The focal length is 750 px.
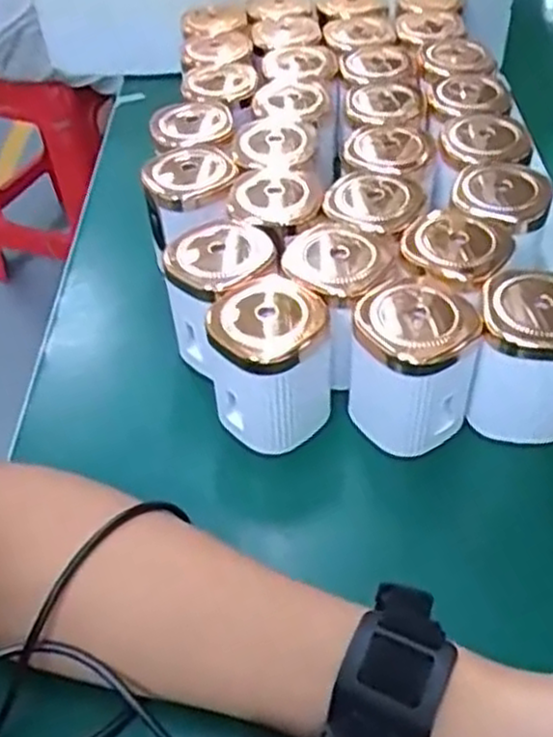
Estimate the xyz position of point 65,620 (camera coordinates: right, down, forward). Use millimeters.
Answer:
(-80, 96, 285)

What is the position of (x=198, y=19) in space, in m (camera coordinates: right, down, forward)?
(-0.064, -0.286, 0.611)

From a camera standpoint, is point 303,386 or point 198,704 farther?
point 303,386

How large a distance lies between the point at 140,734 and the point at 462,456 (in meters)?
0.208

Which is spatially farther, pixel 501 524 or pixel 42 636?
pixel 501 524

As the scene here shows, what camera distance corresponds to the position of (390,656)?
0.851 feet

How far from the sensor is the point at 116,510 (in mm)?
301

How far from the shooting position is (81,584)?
0.282 meters

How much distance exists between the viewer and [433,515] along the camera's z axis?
40.9 cm

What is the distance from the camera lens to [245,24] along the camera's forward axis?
608 millimetres

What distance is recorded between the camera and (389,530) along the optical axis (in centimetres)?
41.6

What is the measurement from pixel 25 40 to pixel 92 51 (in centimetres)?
45.9

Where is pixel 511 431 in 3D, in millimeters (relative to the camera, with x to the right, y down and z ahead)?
(122, 33, 391)

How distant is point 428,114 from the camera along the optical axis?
1.644 ft

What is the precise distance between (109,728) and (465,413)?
223 millimetres

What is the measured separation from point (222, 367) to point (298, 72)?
0.257 meters

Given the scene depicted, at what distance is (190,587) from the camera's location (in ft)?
0.935

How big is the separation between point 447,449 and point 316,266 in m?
0.119

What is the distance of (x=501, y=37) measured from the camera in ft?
2.139

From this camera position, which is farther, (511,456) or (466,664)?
(511,456)

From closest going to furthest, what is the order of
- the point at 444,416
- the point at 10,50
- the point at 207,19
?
the point at 444,416
the point at 207,19
the point at 10,50

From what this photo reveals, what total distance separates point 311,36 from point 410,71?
0.285 feet

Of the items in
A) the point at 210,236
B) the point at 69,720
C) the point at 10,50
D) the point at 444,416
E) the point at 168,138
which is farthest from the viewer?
the point at 10,50
